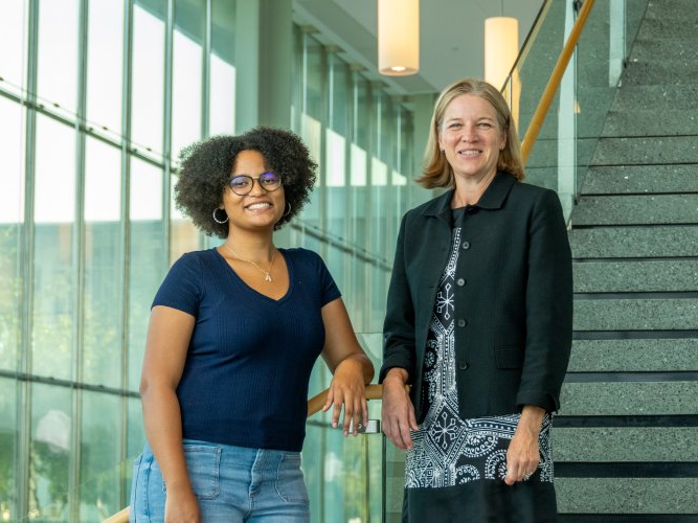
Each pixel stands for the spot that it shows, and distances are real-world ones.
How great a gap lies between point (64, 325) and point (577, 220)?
5174 mm

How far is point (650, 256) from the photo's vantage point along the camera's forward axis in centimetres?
639

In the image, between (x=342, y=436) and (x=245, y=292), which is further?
(x=342, y=436)

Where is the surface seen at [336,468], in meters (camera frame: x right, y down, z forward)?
(-0.04, 0.71, 4.42)

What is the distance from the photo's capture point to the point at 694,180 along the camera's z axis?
22.5 ft

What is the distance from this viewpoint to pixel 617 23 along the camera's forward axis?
8.20 m

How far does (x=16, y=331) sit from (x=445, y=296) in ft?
23.2

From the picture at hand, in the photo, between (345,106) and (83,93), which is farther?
(345,106)

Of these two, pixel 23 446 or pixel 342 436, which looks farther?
pixel 23 446

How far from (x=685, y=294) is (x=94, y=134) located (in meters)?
6.33

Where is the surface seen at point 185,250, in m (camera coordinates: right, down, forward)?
(-1.59, -0.11, 12.58)

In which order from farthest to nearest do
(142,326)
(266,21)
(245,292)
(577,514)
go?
(266,21) > (142,326) > (577,514) > (245,292)

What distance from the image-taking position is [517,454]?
9.82 feet

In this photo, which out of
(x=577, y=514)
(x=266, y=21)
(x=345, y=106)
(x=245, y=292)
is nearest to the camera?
(x=245, y=292)

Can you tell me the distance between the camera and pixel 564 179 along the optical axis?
22.6 ft

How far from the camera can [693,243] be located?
250 inches

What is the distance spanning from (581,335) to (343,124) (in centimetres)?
1363

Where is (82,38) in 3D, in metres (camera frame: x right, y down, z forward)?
(-2.22, -1.86, 10.76)

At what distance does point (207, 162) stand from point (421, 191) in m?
18.5

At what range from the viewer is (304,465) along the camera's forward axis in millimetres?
4111

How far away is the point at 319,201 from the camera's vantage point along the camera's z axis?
59.6 ft

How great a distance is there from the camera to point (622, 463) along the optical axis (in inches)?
206

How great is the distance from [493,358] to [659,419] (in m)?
2.54
